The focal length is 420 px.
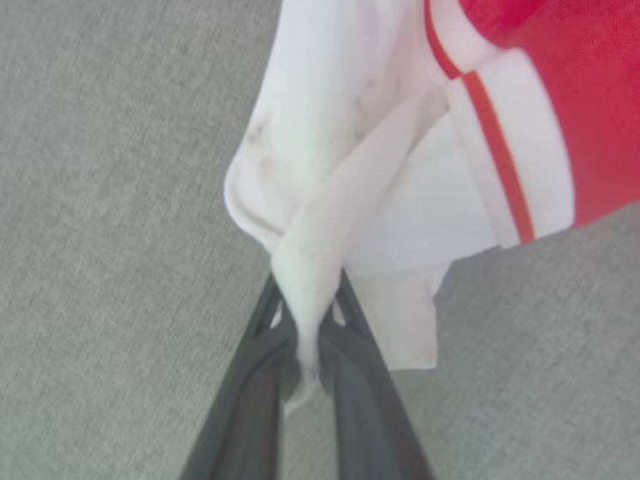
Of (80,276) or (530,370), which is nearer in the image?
(530,370)

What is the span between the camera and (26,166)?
0.194 m

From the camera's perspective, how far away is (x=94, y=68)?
18.0cm

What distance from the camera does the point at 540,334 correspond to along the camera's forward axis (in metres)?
0.141

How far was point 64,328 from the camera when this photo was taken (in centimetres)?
19.1

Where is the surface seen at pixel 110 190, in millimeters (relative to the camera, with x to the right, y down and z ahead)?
(-90, -21, 180)

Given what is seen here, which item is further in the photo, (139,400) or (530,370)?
(139,400)

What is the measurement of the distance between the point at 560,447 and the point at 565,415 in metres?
0.012

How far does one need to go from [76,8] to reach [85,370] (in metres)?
0.161

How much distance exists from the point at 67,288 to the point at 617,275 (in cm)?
22.1

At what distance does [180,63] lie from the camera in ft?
0.548

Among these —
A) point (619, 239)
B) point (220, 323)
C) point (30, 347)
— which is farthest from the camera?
point (30, 347)

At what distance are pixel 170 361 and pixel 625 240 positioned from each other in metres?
0.176

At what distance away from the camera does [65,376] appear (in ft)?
0.633

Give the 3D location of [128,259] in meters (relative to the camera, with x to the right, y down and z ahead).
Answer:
(-0.081, 0.008, 0.179)

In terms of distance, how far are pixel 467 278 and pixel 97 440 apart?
179 millimetres

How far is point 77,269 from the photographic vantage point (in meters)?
0.187

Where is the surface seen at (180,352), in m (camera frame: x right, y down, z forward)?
(-0.058, 0.047, 0.175)

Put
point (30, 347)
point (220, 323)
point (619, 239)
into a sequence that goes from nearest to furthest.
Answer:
point (619, 239), point (220, 323), point (30, 347)

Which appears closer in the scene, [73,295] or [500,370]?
[500,370]

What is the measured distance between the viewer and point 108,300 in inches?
7.21

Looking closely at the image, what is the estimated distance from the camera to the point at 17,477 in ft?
0.683
